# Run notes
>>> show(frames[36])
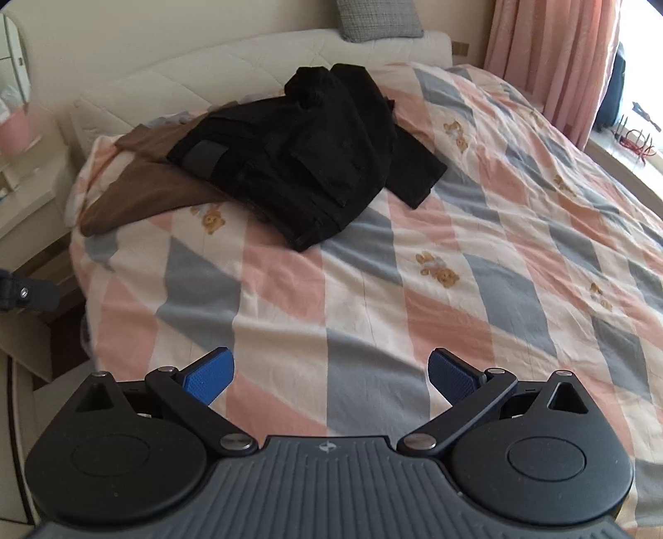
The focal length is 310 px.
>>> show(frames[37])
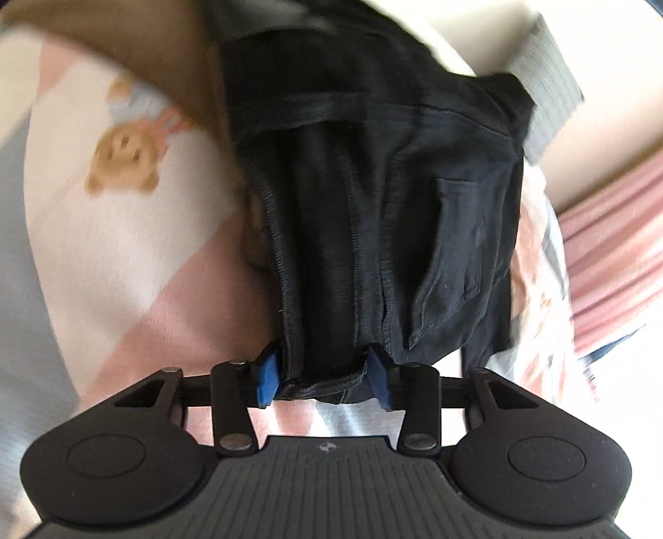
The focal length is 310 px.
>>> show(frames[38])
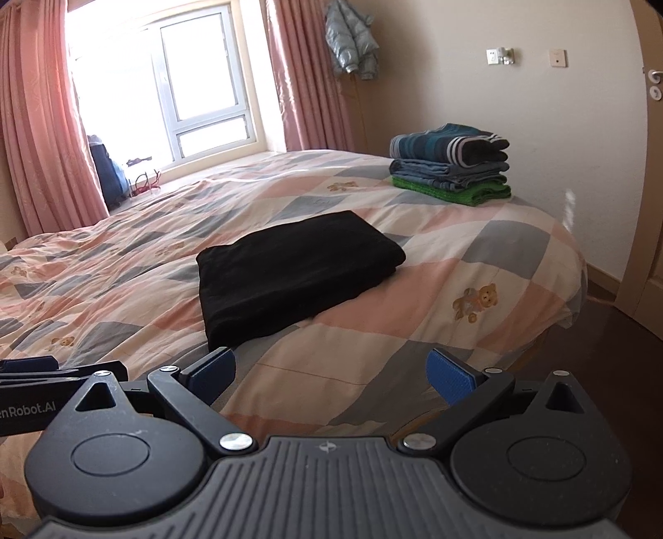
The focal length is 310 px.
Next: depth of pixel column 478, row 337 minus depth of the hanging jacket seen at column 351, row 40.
-1.191 m
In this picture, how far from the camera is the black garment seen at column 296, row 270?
0.420 m
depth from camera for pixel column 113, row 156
2.067 m
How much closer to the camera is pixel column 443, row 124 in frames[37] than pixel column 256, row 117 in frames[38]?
2.417 m
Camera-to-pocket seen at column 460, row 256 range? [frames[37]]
0.234 m
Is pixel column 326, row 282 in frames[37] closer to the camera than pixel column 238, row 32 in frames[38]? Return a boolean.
True
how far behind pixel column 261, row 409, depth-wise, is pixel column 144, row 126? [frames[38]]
1.871 m
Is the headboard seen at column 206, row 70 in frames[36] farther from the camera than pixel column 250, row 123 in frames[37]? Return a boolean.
True
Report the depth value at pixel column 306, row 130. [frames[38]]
2.041 m
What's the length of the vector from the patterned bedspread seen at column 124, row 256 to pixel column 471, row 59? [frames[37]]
0.994 m
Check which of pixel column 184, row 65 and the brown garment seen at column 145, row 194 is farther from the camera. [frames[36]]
Pixel column 184, row 65
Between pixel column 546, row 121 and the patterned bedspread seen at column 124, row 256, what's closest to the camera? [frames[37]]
The patterned bedspread seen at column 124, row 256
